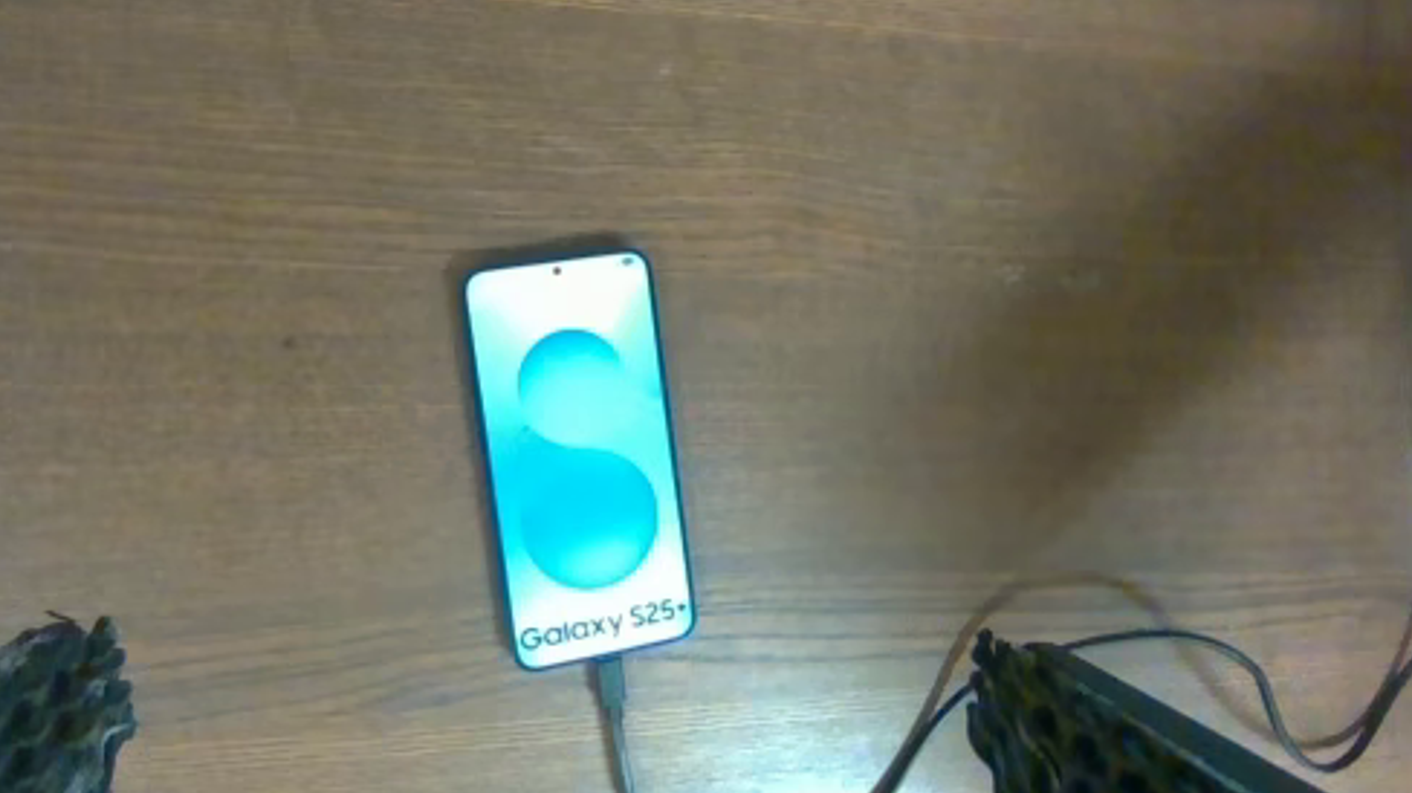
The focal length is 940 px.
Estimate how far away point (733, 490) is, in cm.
39.2
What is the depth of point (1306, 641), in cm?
46.6
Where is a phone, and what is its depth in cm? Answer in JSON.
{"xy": [556, 311], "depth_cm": 36.3}
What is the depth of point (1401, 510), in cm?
47.9
